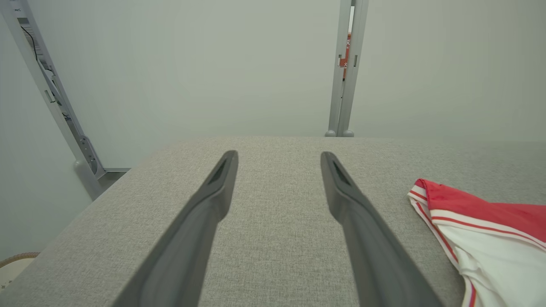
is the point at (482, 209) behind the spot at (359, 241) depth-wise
yes
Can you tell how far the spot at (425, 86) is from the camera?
approx. 67.5cm
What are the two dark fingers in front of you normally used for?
Gripping and picking up objects.
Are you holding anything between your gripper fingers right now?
No, the space between my gripper fingers is empty.
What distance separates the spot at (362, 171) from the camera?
approx. 32.4cm
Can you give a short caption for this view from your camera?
An open gripper reaches over a grey textured surface with a red and white cloth lying off to the right.
